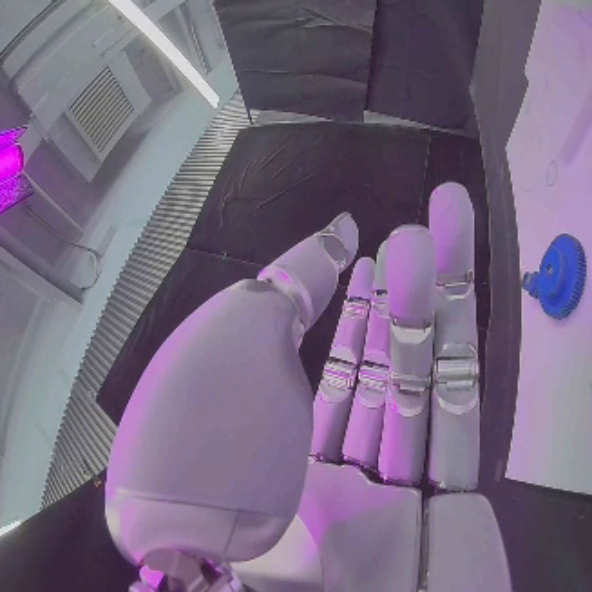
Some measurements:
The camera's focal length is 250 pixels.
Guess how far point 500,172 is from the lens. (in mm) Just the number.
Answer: 302
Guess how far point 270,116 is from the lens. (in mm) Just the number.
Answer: 1341
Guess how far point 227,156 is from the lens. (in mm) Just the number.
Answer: 1295
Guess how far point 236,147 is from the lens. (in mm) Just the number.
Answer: 1304
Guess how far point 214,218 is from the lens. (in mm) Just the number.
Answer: 1135
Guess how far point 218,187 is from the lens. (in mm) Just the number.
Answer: 1213
